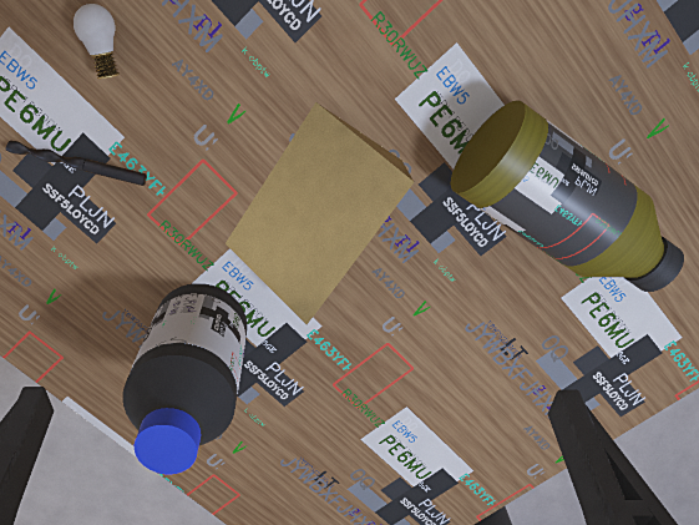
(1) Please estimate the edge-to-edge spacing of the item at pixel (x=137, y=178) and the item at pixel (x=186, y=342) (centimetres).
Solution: 6.8cm
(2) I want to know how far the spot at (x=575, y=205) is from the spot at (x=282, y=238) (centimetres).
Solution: 15.5cm
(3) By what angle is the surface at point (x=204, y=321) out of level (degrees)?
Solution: 90 degrees
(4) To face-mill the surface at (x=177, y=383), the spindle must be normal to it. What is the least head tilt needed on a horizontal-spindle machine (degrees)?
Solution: 35 degrees
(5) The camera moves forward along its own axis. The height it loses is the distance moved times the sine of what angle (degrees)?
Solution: 66 degrees
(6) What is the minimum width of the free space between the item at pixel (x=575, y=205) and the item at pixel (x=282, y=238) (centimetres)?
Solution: 2.5cm
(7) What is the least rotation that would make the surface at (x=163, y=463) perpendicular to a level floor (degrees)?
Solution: 90 degrees
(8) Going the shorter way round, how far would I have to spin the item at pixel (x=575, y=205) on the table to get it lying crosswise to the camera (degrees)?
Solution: 35 degrees
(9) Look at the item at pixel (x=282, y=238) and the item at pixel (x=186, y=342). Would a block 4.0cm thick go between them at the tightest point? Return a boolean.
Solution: False
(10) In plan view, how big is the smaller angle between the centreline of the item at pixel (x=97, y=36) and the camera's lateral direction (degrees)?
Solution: 83 degrees
